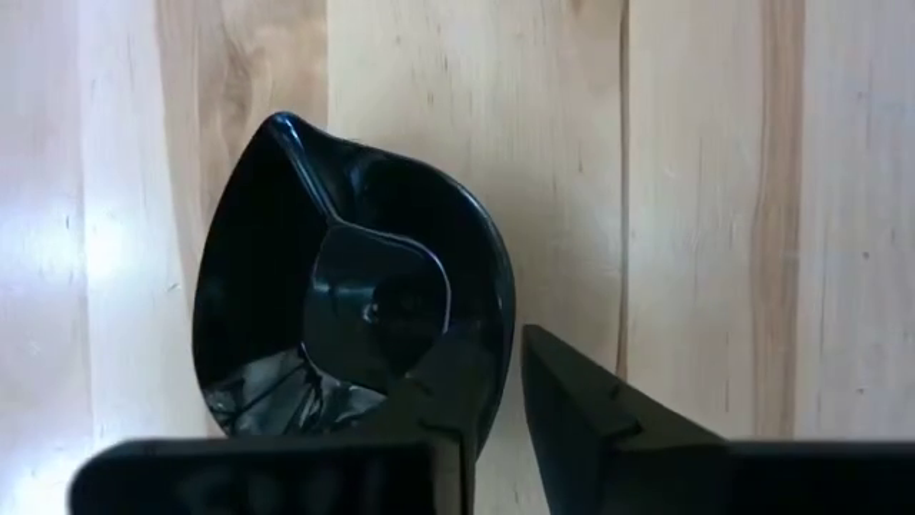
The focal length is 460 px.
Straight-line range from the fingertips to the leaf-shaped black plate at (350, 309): 4.8 centimeters.
